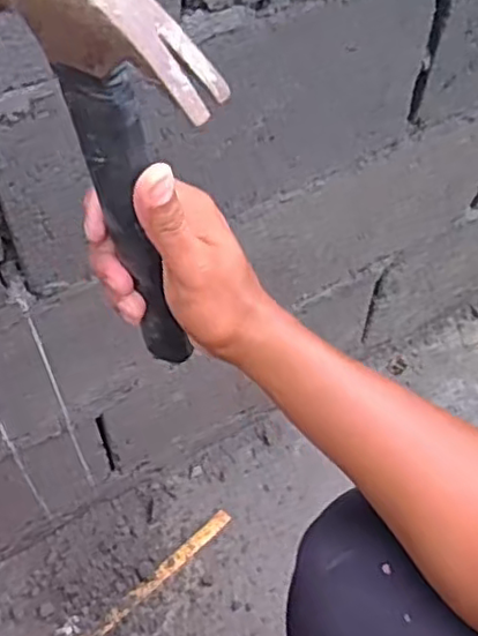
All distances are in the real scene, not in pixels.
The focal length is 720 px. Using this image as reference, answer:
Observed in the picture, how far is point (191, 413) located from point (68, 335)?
1.137ft

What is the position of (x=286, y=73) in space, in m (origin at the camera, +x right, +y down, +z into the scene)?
(0.038, -0.197, 0.593)

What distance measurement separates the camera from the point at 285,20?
552 mm

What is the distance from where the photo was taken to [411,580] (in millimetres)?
439

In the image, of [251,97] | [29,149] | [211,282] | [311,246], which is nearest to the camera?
[211,282]

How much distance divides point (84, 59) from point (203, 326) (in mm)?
159

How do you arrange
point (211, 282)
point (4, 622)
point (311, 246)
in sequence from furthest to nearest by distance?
point (4, 622) → point (311, 246) → point (211, 282)

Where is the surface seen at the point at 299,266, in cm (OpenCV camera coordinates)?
(6.8, -5.8, 83.1)

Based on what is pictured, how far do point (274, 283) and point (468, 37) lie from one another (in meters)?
0.312

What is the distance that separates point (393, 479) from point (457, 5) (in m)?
0.441

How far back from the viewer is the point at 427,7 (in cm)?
62.9

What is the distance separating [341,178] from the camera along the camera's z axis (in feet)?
2.440

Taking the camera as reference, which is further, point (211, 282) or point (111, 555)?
point (111, 555)

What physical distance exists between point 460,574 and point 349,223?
0.487 m

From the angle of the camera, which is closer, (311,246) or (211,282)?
(211,282)

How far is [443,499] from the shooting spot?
1.356 ft

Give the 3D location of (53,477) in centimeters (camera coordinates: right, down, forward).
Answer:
(-22.3, 19.1, 85.1)

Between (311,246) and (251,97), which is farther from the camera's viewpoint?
(311,246)

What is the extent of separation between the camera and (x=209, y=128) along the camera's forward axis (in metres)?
0.589

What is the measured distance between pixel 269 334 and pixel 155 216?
0.101 metres

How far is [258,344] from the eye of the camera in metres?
0.421

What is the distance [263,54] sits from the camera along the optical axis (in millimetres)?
564

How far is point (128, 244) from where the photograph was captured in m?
0.400
